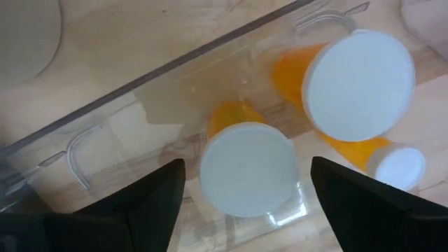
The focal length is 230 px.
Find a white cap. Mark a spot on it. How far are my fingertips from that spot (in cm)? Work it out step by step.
Where the fingertips would meet: pixel (247, 167), depth ≈ 11.0 cm
White cap: pixel (360, 80), depth ≈ 8.9 cm
Forward = object depth - fingertip depth = 8.9 - 11.0 = -2.1 cm
Right of the fingertips ≈ 4.3 cm
Down from the fingertips ≈ -3.8 cm
Straight-line distance = √(forward² + right² + down²) = √((-2.1)² + 4.3² + (-3.8)²) = 6.1 cm
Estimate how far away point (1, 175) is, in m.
0.166
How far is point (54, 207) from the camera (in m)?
0.178
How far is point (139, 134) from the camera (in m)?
0.164
